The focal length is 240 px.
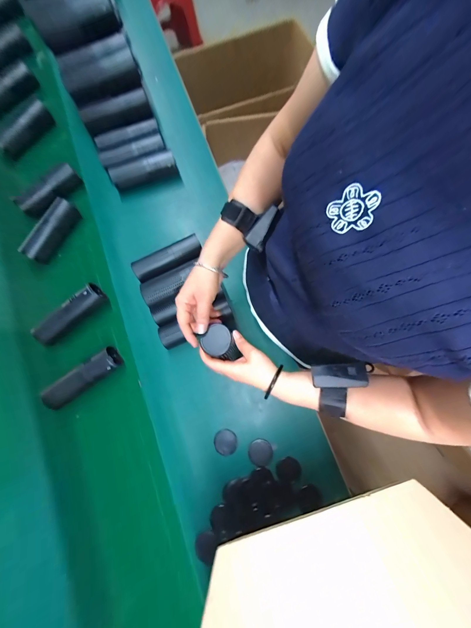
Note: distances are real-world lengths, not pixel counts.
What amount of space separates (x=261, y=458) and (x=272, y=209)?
487 millimetres

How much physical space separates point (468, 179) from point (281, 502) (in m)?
0.575

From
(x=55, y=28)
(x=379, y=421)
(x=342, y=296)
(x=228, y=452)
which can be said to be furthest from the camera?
(x=55, y=28)

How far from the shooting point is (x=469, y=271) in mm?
141

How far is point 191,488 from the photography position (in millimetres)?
558

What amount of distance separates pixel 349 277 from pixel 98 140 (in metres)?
0.764

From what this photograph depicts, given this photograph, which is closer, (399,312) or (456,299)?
(456,299)

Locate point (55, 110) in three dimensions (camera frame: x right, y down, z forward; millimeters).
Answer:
(-523, -593, 686)

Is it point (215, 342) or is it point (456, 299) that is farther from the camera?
point (215, 342)

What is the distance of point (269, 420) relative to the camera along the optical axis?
1.682 feet

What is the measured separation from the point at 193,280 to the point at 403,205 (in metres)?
0.285

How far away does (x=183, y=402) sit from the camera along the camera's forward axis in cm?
65.8

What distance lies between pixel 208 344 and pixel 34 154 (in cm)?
93.9

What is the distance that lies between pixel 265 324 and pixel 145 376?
0.391m

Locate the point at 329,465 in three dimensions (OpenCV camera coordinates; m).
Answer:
(0.197, 0.316, 0.493)

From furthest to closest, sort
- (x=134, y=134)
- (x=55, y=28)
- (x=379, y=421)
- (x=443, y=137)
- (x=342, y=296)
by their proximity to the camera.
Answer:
(x=55, y=28), (x=134, y=134), (x=379, y=421), (x=342, y=296), (x=443, y=137)

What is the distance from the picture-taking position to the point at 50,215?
566 mm

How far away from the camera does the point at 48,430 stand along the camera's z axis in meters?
0.587

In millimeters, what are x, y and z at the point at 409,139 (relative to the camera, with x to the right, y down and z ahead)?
(111, -112, 151)

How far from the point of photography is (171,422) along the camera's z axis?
638 millimetres

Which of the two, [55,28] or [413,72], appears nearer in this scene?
[413,72]

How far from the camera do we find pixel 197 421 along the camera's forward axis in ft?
2.088

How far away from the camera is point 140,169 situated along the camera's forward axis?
0.598 m
